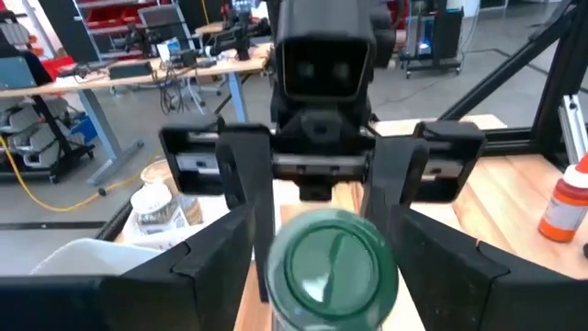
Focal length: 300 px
Query: Please report the distance between the lens and the surface at (301, 24).
A: 14.0 cm
B: 8.3 cm
Result: A
Query: Please report the distance between the lens and the surface at (428, 229).
A: 15.8 cm
B: 8.2 cm
Result: B
Query: Please report the distance between the lens and the surface at (23, 104).
A: 226.8 cm
B: 813.3 cm
C: 429.5 cm
Result: A
Query: Please report the distance between the lens and the surface at (262, 83).
A: 389.3 cm
B: 219.0 cm
Result: A
Query: Please report the distance between the lens and the surface at (133, 146).
A: 283.2 cm
B: 160.7 cm
Result: A
Query: Please report the distance between the lens and the surface at (558, 36).
A: 43.5 cm
B: 61.5 cm
Result: A
